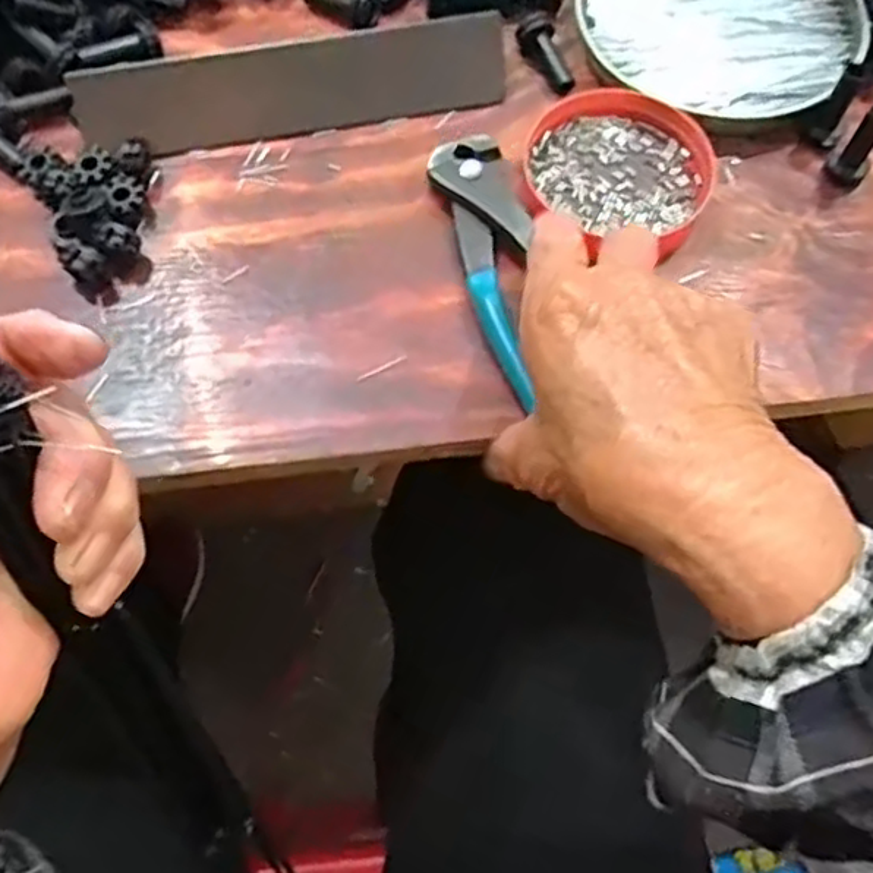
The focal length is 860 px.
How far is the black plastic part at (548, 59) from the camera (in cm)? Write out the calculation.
Opposite edges: (528, 15), (559, 96)
Actual span ≈ 4.1 cm
Span in pixels = √((559 − 528)² + (96 − 15)²) = 87 px
Depth = focal length × actual span / span in pixels = 860 × 4.1 / 87 = 40.5 cm
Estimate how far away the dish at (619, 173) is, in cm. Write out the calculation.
Opposite edges: (521, 171), (717, 171)
Actual span ≈ 8.6 cm
Span in pixels = 717 − 521 = 196 px
Depth = focal length × actual span / span in pixels = 860 × 8.6 / 196 = 37.7 cm
